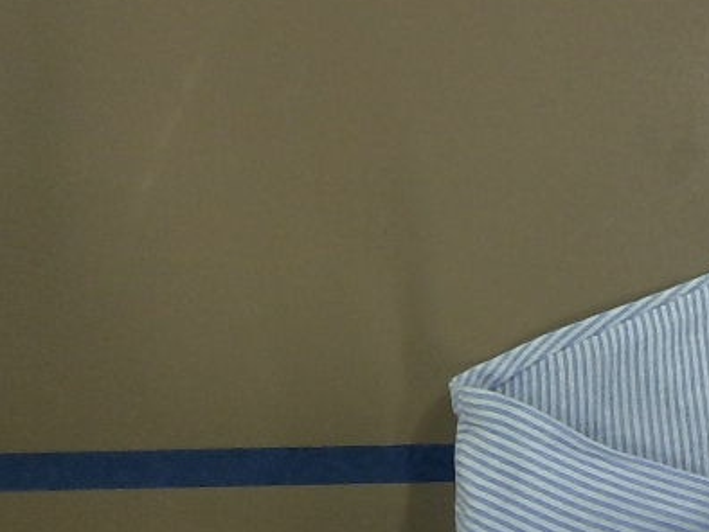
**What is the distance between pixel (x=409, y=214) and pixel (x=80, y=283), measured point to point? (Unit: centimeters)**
9.2 centimeters.

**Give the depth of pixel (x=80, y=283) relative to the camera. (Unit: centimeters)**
23.6 centimeters.

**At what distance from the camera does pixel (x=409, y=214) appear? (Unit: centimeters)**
23.5 centimeters.

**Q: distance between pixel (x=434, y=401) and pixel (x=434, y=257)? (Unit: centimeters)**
4.0 centimeters.

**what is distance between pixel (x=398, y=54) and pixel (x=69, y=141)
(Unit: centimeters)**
9.7 centimeters.

